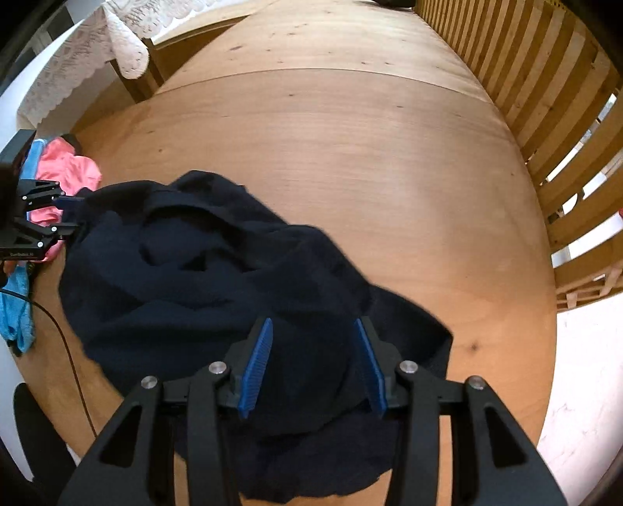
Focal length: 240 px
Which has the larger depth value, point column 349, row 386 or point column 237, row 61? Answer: point column 237, row 61
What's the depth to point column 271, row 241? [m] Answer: 0.185 m
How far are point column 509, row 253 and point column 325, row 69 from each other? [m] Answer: 0.390 m
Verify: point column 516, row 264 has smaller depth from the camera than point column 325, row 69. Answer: yes
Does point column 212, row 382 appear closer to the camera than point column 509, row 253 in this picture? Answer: yes
